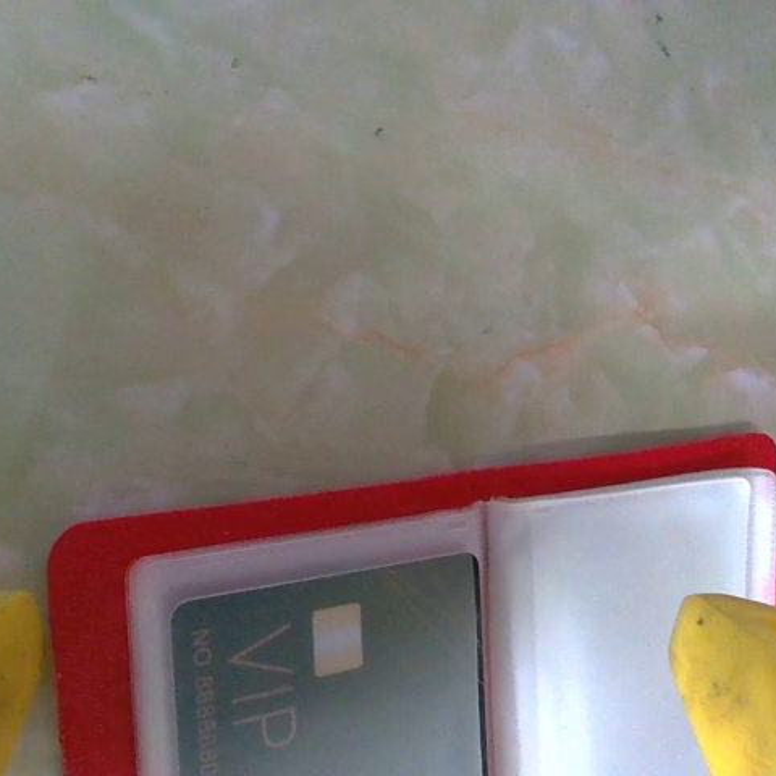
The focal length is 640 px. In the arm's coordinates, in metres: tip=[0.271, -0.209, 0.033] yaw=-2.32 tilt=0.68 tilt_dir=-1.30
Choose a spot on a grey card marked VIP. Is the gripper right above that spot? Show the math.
Grey card marked VIP: pixel (332, 679)
Where the gripper would land: (319, 564)
Error right in the image ≈ 0.002 m
Error up in the image ≈ -0.020 m
Image right, in the arm's axes = (cos(yaw), sin(yaw)) = (cos(-2.32), sin(-2.32)) = (-0.681, -0.732)
Image up, in the arm's axes = (-sin(yaw), cos(yaw)) = (0.732, -0.681)
Move = error right · image right + error up · image up = 0.002 · (-0.681, -0.732) + (-0.020) · (0.732, -0.681) = (-0.016, 0.012) m
Goal = tip + move = (0.271, -0.209) + (-0.016, 0.012) = (0.255, -0.197) m
Distance to move = √((-0.016)² + 0.012²) = 0.02000 m
Lined up (within 0.02 m)? 0.02000 ≥ 0.02, so no
